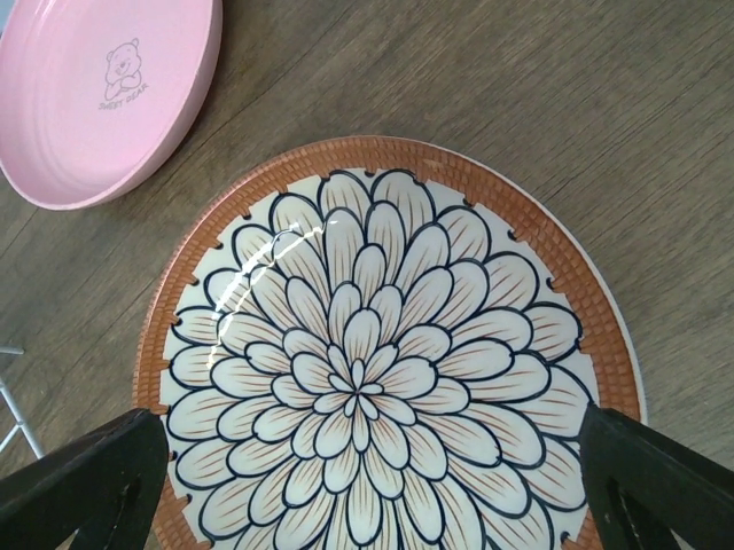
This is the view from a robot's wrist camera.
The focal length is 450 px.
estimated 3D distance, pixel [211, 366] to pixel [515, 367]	14.0 cm.
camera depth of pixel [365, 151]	17.4 cm.
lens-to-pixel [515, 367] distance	16.3 cm.
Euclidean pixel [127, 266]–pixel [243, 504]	16.0 cm.
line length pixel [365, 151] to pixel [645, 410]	12.7 cm.
